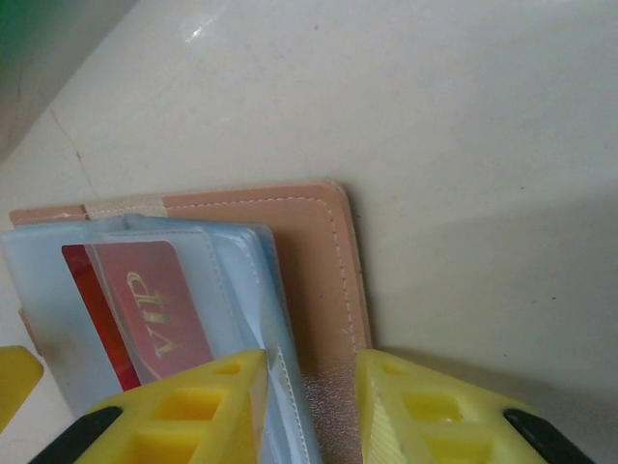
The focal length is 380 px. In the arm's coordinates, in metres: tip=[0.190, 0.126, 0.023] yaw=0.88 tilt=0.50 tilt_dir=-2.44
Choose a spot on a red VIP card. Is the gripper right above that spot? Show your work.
Red VIP card: pixel (140, 273)
Where the gripper would land: (323, 353)
Gap right in the image ≈ -0.055 m
Gap up in the image ≈ 0.014 m
Image right, in the arm's axes = (cos(yaw), sin(yaw)) = (cos(0.88), sin(0.88)) = (0.637, 0.771)
Image up, in the arm's axes = (-sin(yaw), cos(yaw)) = (-0.771, 0.637)
Move = gap right × image right + gap up × image up = -0.055 × (0.637, 0.771) + 0.014 × (-0.771, 0.637) = (-0.046, -0.033) m
Target = tip + move = (0.190, 0.126) + (-0.046, -0.033) = (0.144, 0.093) m
Length of the move = √((-0.046)² + (-0.033)²) = 0.057 m
Lined up (within 0.02 m)? 0.057 ≥ 0.02, so no
